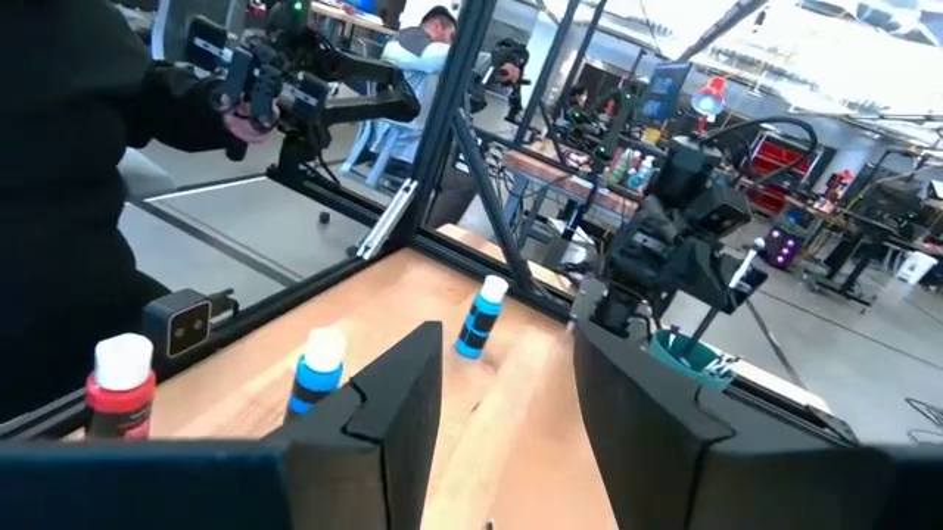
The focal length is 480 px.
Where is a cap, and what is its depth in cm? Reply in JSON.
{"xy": [123, 352], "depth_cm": 27.5}
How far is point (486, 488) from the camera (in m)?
0.408
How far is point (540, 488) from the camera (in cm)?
42.8
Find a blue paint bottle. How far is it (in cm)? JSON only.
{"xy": [489, 301], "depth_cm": 54.7}
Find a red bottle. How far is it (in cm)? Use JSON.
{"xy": [123, 382], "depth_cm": 27.7}
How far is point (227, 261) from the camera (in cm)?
207.1
